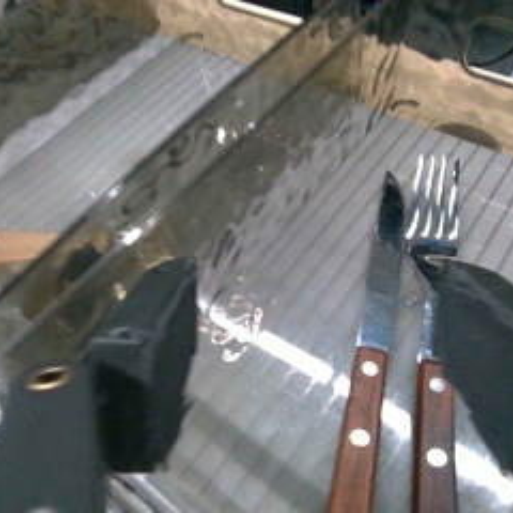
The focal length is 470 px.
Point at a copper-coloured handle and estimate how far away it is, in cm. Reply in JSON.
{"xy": [351, 490], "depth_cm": 16.0}
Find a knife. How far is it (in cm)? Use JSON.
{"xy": [358, 445], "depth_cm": 16.8}
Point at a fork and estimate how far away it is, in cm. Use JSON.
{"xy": [432, 229], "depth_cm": 23.0}
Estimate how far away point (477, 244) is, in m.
0.225
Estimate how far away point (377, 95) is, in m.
0.263
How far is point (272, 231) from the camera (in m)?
0.234
